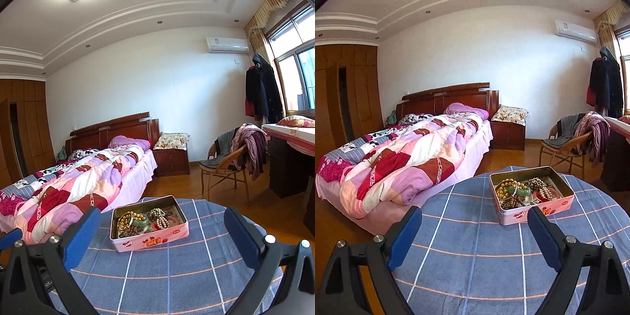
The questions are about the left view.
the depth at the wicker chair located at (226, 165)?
113.0 cm
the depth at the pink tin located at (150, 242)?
32.1 cm
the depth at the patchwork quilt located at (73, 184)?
92.7 cm
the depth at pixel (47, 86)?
276.0 cm
